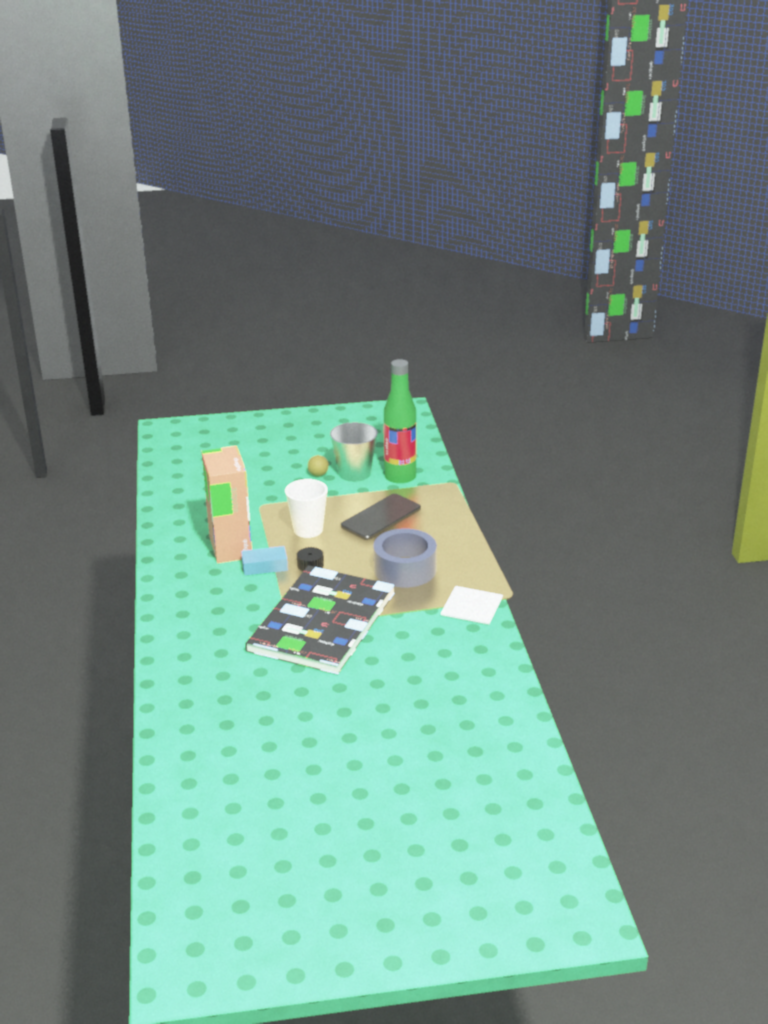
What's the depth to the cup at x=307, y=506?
2.25m

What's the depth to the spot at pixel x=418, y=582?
2.16m

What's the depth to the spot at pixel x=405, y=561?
2.14m

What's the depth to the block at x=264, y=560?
2.19m

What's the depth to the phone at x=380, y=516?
2.33m

